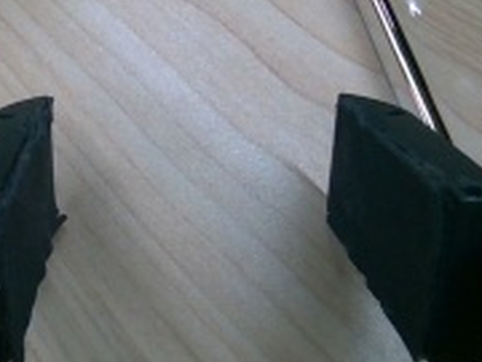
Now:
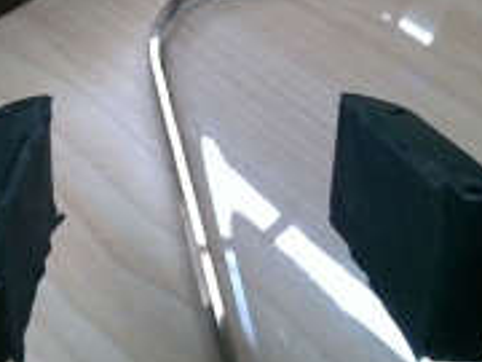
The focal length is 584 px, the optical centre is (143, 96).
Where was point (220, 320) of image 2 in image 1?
hidden
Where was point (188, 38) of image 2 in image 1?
out of view
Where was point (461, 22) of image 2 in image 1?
out of view
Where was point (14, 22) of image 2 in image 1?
out of view
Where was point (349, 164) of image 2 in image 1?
on the gripper
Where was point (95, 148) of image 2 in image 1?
out of view
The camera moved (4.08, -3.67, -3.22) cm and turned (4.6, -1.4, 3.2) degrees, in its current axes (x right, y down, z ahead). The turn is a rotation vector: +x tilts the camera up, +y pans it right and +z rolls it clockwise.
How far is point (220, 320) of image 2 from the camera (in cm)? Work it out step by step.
Same point in image 1: hidden, so can't triangulate
Depth ≈ 14.1 cm
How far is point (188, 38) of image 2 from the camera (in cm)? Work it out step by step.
Same point in image 1: out of view, so can't triangulate
Depth ≈ 19.6 cm
